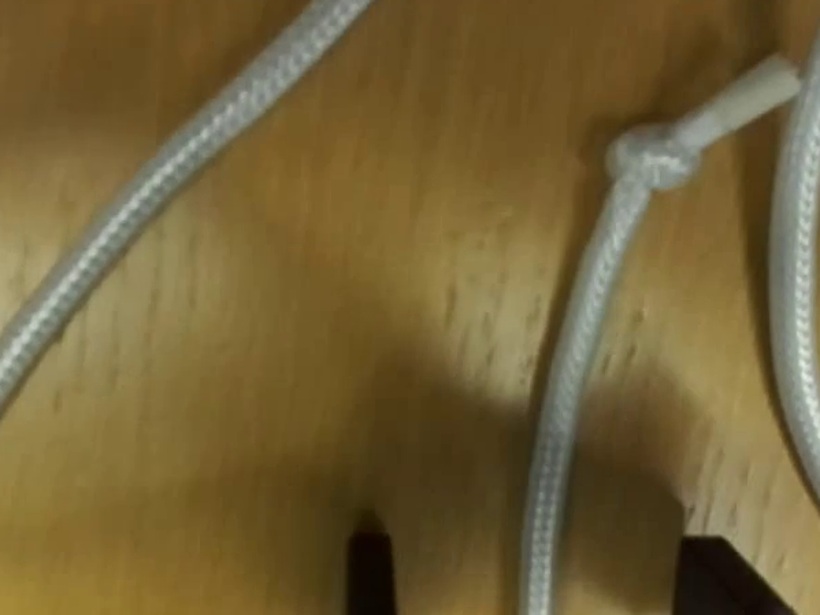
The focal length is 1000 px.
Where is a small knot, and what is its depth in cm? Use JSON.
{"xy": [655, 156], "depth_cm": 15.3}
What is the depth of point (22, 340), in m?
0.152
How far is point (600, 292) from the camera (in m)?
0.158
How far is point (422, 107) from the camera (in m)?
0.148
